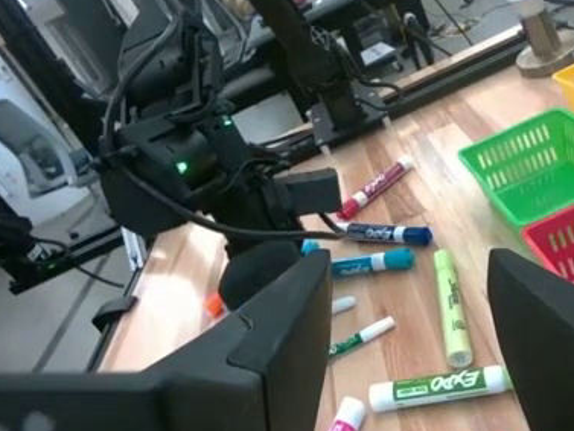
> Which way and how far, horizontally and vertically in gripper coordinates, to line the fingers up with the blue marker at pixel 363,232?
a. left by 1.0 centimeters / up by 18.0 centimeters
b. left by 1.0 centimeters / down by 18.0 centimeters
b
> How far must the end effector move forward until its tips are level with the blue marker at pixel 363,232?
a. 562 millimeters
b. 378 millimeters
b
